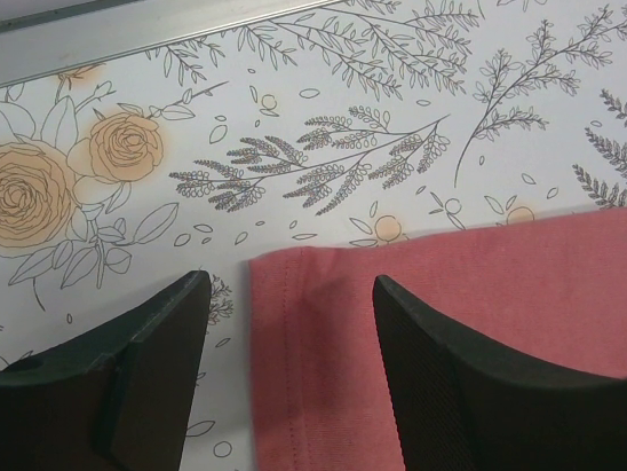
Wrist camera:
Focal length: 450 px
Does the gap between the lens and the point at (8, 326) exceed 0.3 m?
no

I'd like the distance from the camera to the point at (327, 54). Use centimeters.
18.0

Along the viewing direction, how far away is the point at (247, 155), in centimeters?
17.0

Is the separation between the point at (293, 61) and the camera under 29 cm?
yes

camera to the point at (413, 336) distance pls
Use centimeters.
10.0

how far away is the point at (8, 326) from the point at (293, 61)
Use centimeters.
14.3

